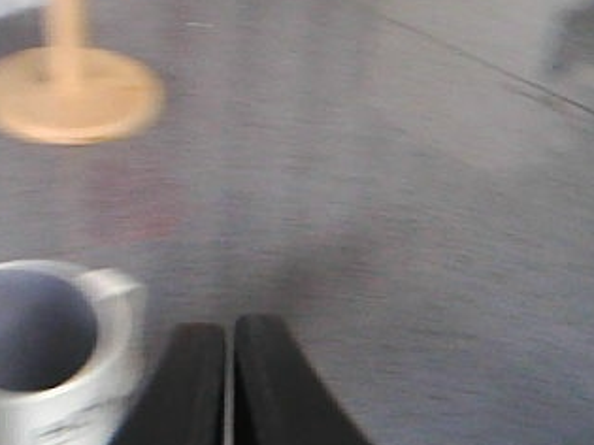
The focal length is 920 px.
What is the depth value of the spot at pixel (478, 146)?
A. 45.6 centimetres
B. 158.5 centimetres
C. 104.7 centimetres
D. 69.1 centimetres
D
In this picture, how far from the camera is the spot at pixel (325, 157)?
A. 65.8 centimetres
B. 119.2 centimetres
A
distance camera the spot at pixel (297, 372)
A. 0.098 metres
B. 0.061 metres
A
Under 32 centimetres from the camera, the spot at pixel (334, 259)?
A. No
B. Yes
A
